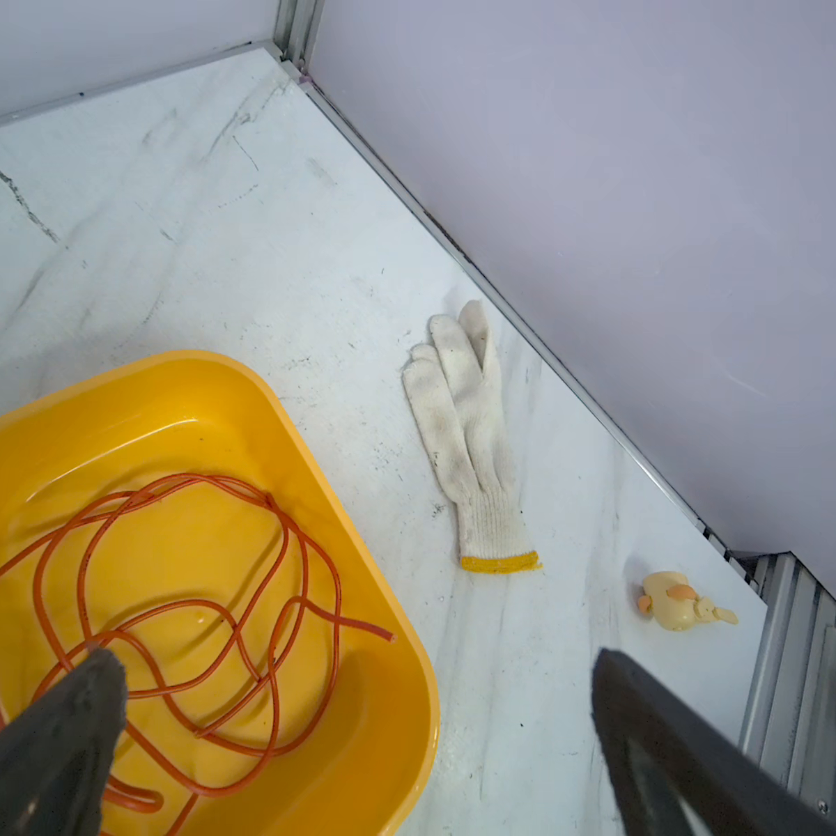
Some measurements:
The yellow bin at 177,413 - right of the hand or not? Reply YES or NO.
NO.
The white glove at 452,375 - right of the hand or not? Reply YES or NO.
YES.
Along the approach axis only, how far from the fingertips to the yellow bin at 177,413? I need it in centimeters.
20.2 cm.
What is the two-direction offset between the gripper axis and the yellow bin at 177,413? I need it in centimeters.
Left by 11.2 cm, down by 4.5 cm.
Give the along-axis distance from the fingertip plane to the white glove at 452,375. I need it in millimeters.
297 mm.
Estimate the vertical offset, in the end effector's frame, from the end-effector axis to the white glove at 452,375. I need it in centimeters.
Down by 6.2 cm.
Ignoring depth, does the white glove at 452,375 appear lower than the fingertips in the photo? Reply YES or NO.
NO.
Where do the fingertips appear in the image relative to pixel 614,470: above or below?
Below.
